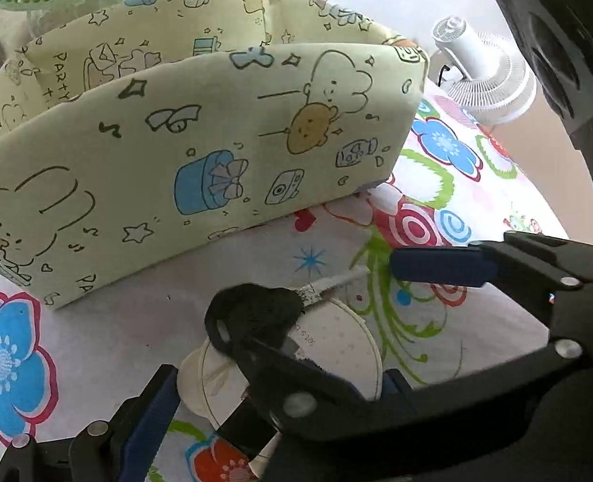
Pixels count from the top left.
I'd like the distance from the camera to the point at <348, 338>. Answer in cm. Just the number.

11.6

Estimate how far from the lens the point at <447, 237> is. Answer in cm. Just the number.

18.4

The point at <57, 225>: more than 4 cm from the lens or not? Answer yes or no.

Yes

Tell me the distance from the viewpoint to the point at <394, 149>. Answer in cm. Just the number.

14.6

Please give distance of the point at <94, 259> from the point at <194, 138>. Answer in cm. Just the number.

6.6

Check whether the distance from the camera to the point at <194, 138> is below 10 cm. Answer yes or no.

Yes

